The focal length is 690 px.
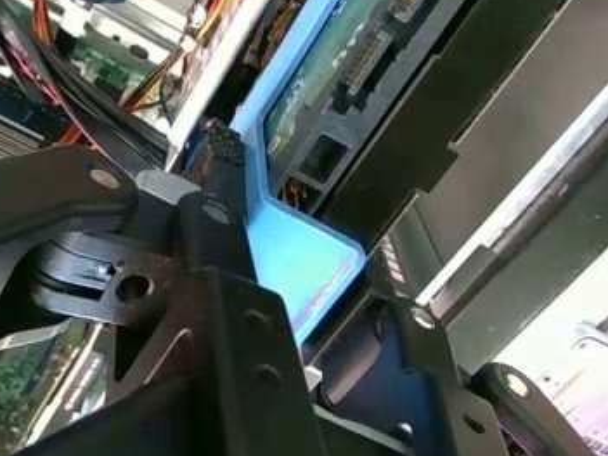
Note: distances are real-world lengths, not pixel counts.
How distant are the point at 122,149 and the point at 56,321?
154 mm

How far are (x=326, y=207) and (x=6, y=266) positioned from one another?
0.07 m

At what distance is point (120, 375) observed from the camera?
10.3cm

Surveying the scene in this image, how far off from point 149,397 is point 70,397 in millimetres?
253

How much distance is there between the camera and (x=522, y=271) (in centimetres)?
18.0

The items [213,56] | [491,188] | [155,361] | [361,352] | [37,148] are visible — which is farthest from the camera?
[37,148]

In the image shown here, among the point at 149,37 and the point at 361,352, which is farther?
the point at 149,37

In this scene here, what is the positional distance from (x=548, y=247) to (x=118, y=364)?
0.12 m

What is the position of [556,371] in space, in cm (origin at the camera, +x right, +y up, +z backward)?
(14.9, -8.6, -42.4)

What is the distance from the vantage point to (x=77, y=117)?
0.24 m

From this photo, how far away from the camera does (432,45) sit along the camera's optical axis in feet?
0.42

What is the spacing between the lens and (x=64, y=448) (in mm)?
64

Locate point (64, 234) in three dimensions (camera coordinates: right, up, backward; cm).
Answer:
(-3.5, -0.1, -9.6)

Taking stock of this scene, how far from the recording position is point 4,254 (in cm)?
8.6

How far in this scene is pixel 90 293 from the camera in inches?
4.07

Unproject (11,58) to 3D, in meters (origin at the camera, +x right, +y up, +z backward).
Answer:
(-0.108, 0.063, -0.244)

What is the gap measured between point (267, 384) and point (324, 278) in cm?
5.5

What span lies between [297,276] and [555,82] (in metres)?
0.13

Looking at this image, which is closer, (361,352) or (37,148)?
(361,352)

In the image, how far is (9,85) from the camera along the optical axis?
0.965ft

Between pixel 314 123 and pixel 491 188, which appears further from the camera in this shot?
pixel 491 188

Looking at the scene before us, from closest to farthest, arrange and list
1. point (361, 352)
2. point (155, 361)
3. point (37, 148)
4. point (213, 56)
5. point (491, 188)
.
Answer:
point (155, 361) < point (361, 352) < point (213, 56) < point (491, 188) < point (37, 148)

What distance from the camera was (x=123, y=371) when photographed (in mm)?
103
